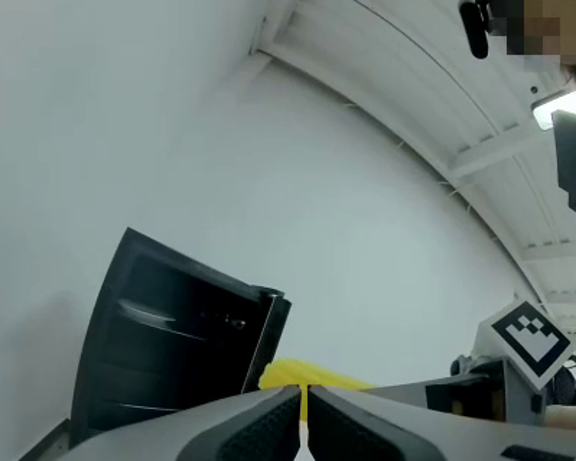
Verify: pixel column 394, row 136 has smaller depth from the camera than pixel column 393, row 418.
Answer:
no
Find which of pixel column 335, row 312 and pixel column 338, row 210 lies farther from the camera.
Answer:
pixel column 338, row 210
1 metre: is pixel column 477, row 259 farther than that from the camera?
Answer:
yes
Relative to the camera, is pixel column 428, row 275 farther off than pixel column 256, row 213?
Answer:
yes
